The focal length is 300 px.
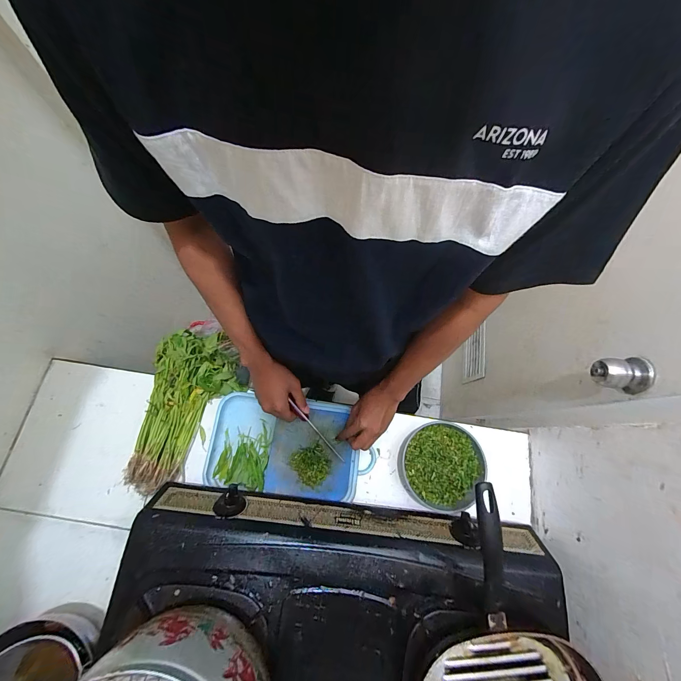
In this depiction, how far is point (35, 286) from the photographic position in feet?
2.105

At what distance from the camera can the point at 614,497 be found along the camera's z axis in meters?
0.451

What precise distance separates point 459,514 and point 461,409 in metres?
0.922

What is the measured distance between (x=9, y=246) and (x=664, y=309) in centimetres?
117.6

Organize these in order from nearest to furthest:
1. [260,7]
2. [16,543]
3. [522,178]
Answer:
[522,178], [260,7], [16,543]

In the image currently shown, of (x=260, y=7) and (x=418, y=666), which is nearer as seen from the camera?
(x=260, y=7)

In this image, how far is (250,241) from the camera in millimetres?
323

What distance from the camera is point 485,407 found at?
3.313ft

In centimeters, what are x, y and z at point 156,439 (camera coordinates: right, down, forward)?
(-36.7, 19.7, 60.2)

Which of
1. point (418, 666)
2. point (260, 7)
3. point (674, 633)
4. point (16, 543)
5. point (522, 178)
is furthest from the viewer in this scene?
point (16, 543)

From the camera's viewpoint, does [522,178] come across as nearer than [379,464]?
Yes

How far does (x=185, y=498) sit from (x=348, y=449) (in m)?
0.311

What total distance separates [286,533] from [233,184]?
20.11 inches

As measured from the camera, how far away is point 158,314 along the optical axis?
3.365 ft

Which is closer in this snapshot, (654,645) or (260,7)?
(260,7)

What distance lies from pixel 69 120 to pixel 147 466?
71.1 cm

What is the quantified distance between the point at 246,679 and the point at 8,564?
1.842ft

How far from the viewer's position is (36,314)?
2.110ft

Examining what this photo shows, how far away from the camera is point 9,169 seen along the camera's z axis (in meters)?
0.548

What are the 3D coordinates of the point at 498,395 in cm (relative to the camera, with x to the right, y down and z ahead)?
(50.5, 17.5, 96.6)

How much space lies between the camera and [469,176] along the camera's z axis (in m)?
0.199

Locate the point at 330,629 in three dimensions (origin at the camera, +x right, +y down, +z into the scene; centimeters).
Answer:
(-1.5, 43.2, 45.0)

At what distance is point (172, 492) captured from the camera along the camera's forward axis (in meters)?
0.540
